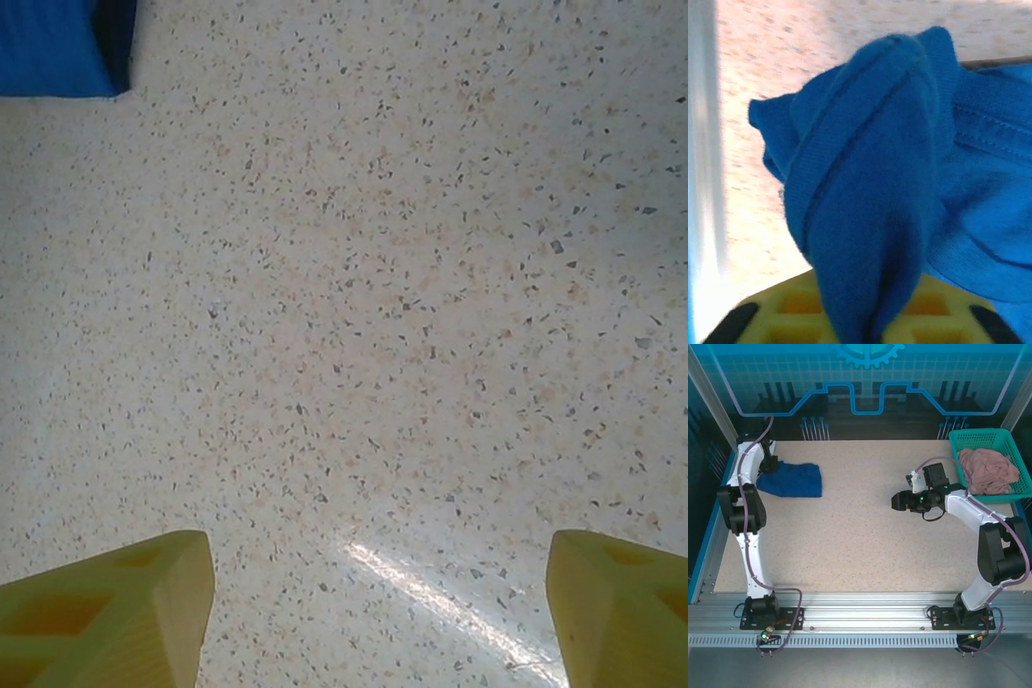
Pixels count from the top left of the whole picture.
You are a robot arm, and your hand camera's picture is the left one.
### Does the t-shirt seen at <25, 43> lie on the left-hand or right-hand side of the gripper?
left

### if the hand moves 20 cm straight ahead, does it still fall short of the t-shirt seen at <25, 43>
yes

